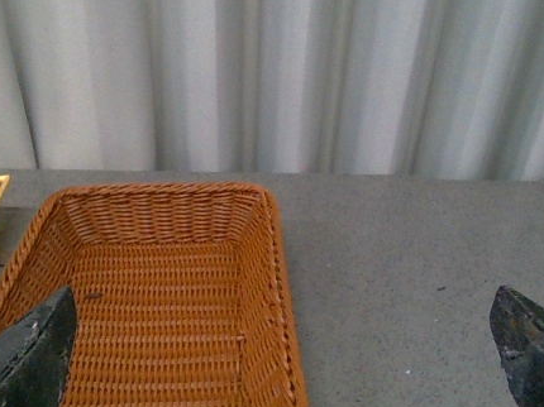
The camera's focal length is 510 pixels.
Operator: Sideways distance, fingertips to the basket at pixel (185, 391)?
[A] left 45 mm
[B] right 45 mm
Robot: [A] left 45 mm
Operator: In this picture, how far from the camera is the basket at pixel (185, 391)?
[A] 575 mm
[B] 264 mm
[C] 389 mm
[D] 849 mm
Robot: [C] 389 mm
